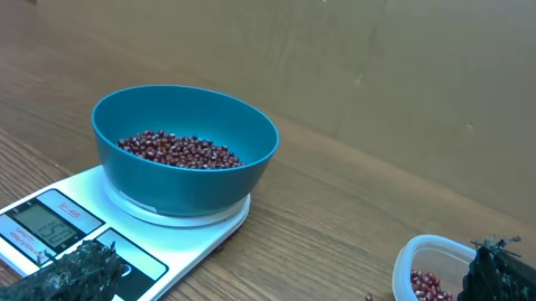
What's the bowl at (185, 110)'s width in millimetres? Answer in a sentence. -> The width across the bowl at (185, 110) works out to 152 mm.
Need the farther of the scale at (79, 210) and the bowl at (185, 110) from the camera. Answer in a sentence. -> Comparing the bowl at (185, 110) and the scale at (79, 210), the more distant object is the bowl.
